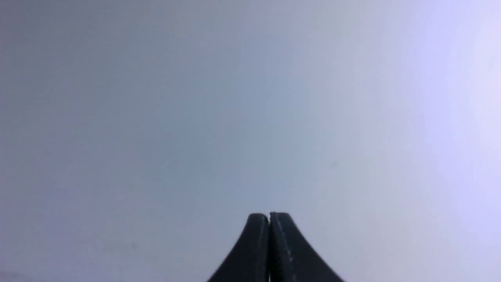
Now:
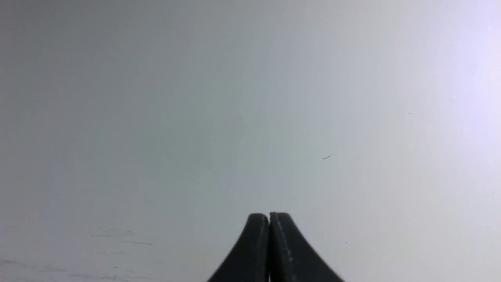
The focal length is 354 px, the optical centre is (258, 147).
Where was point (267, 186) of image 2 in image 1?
[273, 193]
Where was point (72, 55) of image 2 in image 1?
[54, 58]
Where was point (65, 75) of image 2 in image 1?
[49, 82]
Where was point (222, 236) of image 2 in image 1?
[228, 245]
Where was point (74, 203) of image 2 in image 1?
[73, 217]
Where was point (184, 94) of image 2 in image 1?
[180, 98]
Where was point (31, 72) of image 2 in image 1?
[12, 79]
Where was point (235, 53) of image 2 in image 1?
[233, 50]
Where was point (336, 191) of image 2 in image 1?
[347, 196]
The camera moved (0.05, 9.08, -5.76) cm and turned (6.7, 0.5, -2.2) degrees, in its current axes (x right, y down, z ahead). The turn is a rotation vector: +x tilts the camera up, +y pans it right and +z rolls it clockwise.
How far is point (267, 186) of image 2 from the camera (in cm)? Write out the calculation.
In image 1: (273, 193)
Lens distortion: small
With the camera's turn undone = (273, 193) rotated by (-6.7, -0.5, 2.2) degrees = (268, 236)
Disparity in y = 236 - 186 = 50 px
Pixels from centre = 236 - 147 = 89 px
Depth = (focal length * move down - pixels from centre * move ahead) / disparity = (354 * 9.08 - 89 * (-5.76)) / 50 = (3214.32 - (-512.64)) / 50 = 3726.96 / 50 = 74.5 cm
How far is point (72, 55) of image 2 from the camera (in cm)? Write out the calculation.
In image 1: (54, 58)
Lens distortion: small
With the camera's turn undone = (54, 58) rotated by (-6.7, -0.5, 2.2) degrees = (57, 93)
Disparity in y = 93 - 55 = 38 px
Pixels from centre = 93 - 147 = -54 px
Depth = (focal length * move down - pixels from centre * move ahead) / disparity = (354 * 9.08 - (-54) * (-5.76)) / 38 = (3214.32 - 311.04) / 38 = 2903.28 / 38 = 76.4 cm
